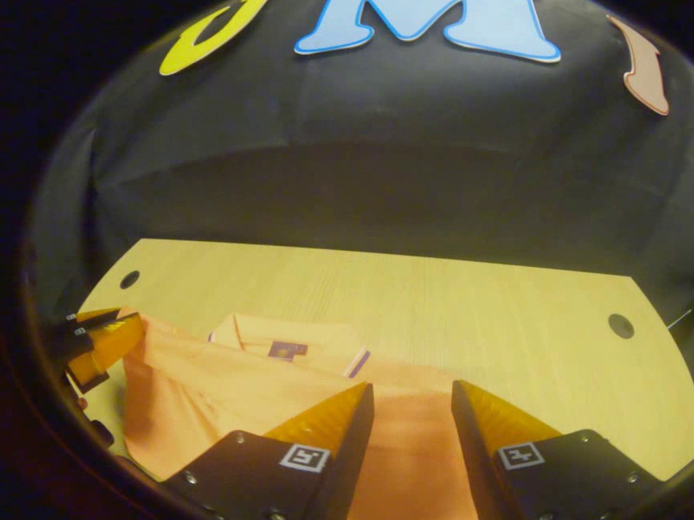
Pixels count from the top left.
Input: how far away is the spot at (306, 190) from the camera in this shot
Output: 351 mm
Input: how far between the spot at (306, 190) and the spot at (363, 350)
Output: 251 mm
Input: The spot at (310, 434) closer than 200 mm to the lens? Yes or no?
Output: Yes
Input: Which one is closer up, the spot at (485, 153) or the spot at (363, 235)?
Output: The spot at (485, 153)
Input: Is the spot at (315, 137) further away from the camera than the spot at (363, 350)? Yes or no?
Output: Yes
